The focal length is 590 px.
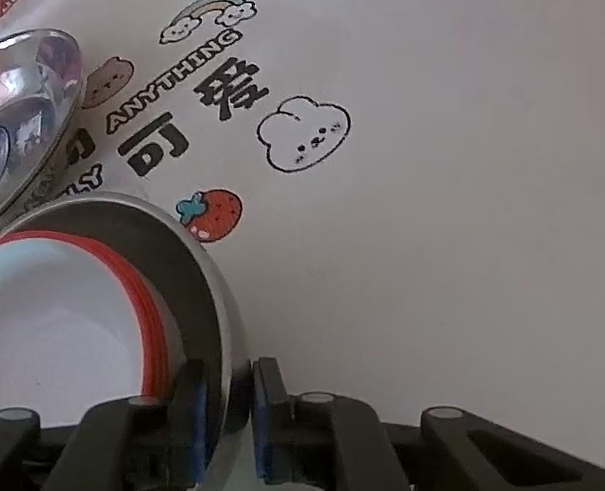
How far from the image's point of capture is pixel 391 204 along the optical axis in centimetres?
21.8

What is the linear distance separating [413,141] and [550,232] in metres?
0.067

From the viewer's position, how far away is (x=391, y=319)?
0.196 metres

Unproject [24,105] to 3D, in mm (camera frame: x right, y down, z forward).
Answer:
(-159, -81, 299)

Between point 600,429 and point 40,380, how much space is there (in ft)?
0.541

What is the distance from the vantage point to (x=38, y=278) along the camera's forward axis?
0.145m

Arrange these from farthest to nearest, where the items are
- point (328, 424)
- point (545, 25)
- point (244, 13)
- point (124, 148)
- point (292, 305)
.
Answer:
point (244, 13), point (124, 148), point (545, 25), point (292, 305), point (328, 424)

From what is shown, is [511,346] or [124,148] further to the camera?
[124,148]

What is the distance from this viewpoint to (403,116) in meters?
0.236

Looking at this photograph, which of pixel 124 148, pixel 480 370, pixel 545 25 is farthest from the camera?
pixel 124 148

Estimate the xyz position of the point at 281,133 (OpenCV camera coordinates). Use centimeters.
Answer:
(-0.9, -4.9, 24.9)

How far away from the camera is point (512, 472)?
7.3cm

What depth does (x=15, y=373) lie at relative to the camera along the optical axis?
14.1cm

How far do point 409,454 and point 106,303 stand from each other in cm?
8.7

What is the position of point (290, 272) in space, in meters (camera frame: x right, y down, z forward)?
(-0.004, 0.010, 0.215)

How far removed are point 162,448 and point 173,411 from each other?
1.2cm

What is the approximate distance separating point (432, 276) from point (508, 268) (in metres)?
0.027

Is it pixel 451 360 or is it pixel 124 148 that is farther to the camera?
pixel 124 148

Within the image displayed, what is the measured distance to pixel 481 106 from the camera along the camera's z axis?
22.8 centimetres

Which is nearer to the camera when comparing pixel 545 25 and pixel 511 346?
pixel 511 346

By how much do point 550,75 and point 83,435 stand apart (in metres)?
0.226

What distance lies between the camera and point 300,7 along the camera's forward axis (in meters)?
0.290

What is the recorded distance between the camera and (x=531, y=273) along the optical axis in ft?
0.619
